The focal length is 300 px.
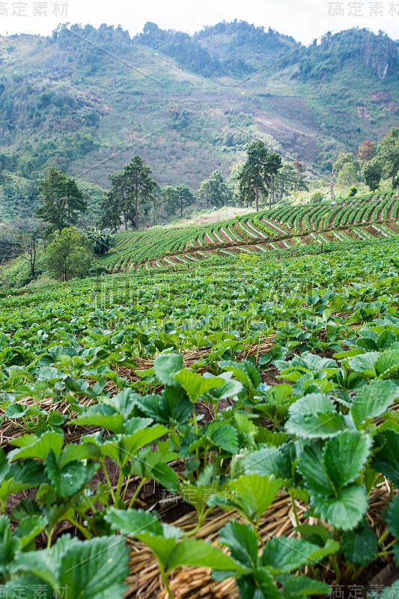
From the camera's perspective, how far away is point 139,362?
1.88 metres

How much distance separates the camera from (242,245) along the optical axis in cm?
3083

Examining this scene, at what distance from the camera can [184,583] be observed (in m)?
0.56

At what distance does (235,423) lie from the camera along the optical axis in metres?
0.81

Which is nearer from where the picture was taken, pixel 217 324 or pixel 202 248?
pixel 217 324

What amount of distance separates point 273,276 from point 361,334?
4422 millimetres

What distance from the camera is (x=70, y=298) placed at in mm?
8289

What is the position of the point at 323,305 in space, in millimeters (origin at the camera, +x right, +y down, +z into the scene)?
(951, 43, 2311)

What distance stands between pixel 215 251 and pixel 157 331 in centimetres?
2806

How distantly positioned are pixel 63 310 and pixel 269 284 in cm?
359

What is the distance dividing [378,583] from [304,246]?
2454 centimetres

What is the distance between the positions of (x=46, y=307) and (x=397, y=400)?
6.53m

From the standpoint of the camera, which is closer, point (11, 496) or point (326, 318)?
point (11, 496)

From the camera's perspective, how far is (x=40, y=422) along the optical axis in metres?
1.14

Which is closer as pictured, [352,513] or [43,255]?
[352,513]

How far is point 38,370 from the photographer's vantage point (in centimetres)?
191

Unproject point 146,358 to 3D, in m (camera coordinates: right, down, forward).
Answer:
(-0.35, 0.39, 2.01)

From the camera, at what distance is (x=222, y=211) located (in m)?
53.1

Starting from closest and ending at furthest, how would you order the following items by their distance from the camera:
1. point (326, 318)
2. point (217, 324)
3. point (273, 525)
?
point (273, 525) < point (326, 318) < point (217, 324)

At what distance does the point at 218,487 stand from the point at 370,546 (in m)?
0.29

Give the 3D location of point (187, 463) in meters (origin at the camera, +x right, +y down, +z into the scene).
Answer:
(-0.03, 0.41, 0.75)

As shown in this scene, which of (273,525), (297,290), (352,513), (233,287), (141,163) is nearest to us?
(352,513)

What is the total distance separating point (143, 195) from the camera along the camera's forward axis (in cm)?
5825
